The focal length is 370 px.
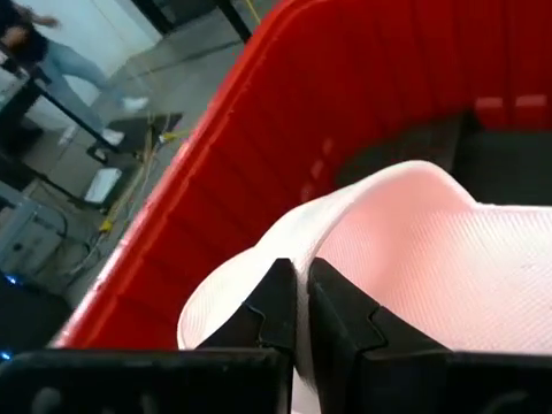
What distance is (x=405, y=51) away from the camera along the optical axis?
0.345 metres

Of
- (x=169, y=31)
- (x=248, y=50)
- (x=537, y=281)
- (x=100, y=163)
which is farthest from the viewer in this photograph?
(x=169, y=31)

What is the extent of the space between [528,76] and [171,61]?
4345 millimetres

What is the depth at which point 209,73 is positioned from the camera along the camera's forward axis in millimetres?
3366

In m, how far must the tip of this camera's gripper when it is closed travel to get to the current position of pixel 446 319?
0.065

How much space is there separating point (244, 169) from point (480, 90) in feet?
0.760

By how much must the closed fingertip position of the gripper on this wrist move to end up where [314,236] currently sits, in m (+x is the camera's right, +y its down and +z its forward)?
(0.004, -0.011, 0.001)

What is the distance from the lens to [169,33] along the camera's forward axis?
15.964 feet

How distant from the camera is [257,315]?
69 mm

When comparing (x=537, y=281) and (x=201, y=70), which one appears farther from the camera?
(x=201, y=70)

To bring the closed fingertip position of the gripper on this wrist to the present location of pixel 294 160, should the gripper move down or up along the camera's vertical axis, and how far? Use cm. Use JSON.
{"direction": "up", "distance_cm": 6.7}

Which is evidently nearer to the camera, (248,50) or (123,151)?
(248,50)

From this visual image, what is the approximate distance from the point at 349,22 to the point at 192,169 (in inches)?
7.95

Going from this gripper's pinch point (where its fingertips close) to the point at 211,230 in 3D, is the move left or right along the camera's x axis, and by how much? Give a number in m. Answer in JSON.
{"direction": "left", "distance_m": 0.060}

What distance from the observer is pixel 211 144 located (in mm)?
291

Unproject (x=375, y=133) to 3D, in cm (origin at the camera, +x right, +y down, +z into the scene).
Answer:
(11.4, -8.4, 43.1)

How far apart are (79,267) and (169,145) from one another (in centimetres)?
112.6

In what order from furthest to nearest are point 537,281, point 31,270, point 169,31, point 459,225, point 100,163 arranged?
point 169,31
point 100,163
point 31,270
point 459,225
point 537,281

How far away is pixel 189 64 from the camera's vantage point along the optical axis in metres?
3.793

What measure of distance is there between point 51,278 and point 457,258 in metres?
2.983

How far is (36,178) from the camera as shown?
9.160ft

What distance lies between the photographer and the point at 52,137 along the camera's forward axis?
154.47 inches

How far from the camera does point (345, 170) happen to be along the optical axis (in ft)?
1.406

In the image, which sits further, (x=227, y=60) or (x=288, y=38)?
(x=227, y=60)

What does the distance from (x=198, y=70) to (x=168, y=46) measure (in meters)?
1.385

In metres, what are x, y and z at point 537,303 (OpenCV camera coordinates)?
(0.088, 0.033, 0.127)

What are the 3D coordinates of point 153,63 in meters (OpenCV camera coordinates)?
(-1.498, -1.745, 4.489)
